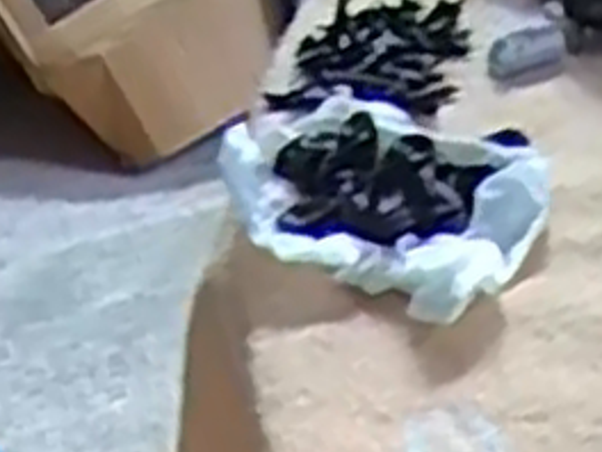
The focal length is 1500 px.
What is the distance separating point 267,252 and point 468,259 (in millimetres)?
66

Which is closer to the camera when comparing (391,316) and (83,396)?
(391,316)

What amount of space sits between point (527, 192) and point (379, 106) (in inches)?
3.05

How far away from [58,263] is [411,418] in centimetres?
172.1

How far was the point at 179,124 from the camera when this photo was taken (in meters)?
2.529

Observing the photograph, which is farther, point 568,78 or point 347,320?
point 568,78

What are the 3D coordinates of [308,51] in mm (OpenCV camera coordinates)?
(3, -69, 594)

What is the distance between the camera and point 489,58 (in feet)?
1.905

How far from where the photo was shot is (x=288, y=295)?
478 millimetres

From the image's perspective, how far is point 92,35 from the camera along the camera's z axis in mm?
2230

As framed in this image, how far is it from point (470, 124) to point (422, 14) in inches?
3.38

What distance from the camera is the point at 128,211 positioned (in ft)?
7.024

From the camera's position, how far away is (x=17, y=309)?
198.4 centimetres

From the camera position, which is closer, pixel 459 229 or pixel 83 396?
pixel 459 229

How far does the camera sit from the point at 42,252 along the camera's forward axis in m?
2.135

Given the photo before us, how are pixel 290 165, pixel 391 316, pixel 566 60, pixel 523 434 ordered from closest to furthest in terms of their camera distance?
pixel 523 434 → pixel 391 316 → pixel 290 165 → pixel 566 60

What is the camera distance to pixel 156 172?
2.214 m

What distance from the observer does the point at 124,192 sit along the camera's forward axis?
7.160 feet

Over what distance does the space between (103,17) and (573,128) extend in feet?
5.766

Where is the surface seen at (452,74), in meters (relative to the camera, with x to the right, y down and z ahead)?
(0.059, -0.059, 0.582)

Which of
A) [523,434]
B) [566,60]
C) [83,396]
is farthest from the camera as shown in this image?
[83,396]

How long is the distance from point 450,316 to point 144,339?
4.980 feet

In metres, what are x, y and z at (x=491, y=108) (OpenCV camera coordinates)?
(0.071, -0.044, 0.555)
